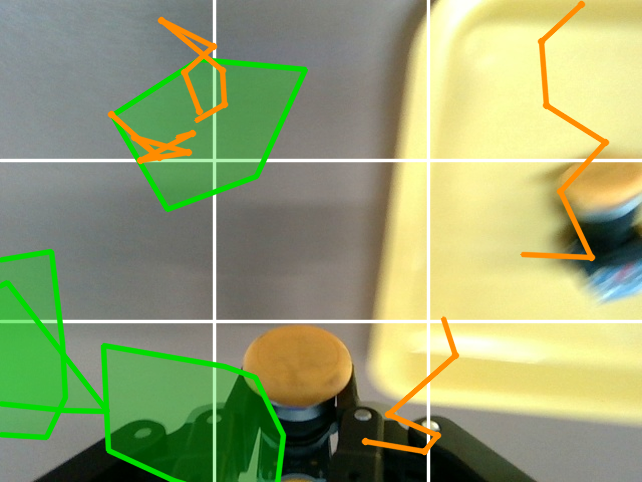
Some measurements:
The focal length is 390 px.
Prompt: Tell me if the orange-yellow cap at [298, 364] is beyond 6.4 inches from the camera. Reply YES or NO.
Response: NO.

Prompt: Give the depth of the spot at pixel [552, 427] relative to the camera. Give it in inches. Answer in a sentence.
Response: I'd say 13 inches.

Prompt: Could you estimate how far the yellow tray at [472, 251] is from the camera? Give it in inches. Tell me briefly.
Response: 9 inches, roughly.

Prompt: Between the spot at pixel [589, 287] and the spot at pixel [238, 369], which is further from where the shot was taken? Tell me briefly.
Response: Farther: the spot at pixel [238, 369]

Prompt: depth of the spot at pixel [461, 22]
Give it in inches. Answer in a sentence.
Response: It's 6 inches away.

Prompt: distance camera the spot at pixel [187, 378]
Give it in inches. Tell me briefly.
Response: Maybe 13 inches.

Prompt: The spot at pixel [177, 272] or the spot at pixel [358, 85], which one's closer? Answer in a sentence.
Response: The spot at pixel [358, 85] is in front.

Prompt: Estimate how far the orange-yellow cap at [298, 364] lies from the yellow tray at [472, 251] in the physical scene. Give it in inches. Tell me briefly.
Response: Approximately 6 inches.

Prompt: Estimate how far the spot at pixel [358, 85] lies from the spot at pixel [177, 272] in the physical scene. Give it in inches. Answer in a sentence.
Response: The distance is about 7 inches.

